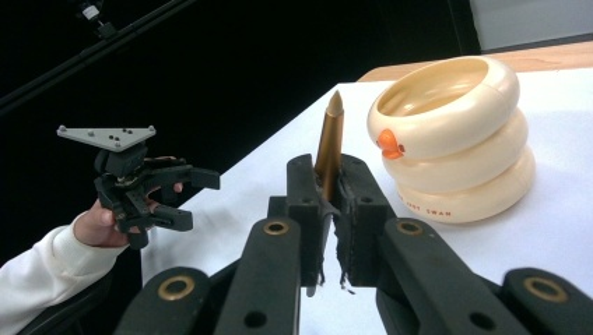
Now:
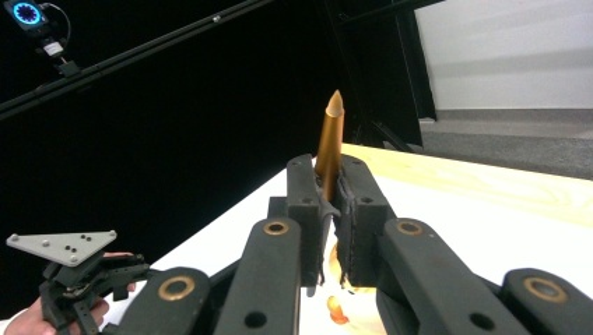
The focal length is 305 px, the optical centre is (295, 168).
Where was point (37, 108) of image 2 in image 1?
[83, 71]
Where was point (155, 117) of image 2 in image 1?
[190, 75]
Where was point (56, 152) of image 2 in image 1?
[104, 113]
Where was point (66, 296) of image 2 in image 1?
[118, 186]
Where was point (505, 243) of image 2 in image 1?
[582, 96]
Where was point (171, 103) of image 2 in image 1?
[204, 60]
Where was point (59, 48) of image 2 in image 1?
[95, 11]
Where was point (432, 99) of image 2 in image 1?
[477, 38]
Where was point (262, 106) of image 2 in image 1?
[293, 58]
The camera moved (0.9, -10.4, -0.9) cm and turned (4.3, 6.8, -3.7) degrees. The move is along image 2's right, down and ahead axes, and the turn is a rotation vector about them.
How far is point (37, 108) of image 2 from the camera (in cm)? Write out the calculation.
In image 1: (83, 71)
Lens distortion: small
Corrected for the turn = (83, 71) rotated by (-4.3, -6.8, 3.7) degrees = (37, 72)
Disparity in y = 72 - 108 = -36 px
Pixels from centre = 72 - 168 = -96 px
Depth = (focal length × move down - pixels from centre × move ahead) / disparity = (305 × (-10.4) - (-96) × (-0.9)) / (-36) = (-3172 - 86.4) / (-36) = -3258.4 / (-36) = 90.5 cm
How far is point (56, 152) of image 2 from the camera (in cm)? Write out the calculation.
In image 1: (104, 113)
Lens distortion: small
Corrected for the turn = (104, 113) rotated by (-4.3, -6.8, 3.7) degrees = (56, 118)
Disparity in y = 118 - 152 = -34 px
Pixels from centre = 118 - 168 = -50 px
Depth = (focal length × move down - pixels from centre × move ahead) / disparity = (305 × (-10.4) - (-50) × (-0.9)) / (-34) = (-3172 - 45) / (-34) = -3217 / (-34) = 94.6 cm
